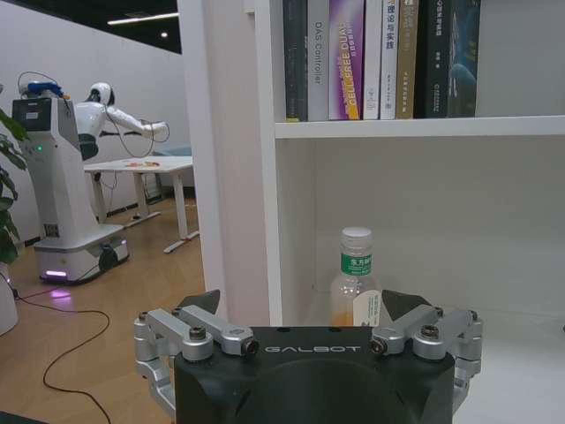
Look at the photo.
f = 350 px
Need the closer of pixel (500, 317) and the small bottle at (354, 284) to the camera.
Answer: The small bottle at (354, 284)
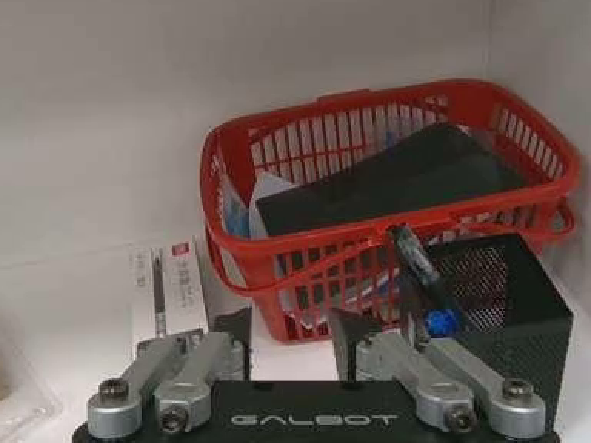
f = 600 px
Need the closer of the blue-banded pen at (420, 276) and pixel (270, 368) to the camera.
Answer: The blue-banded pen at (420, 276)
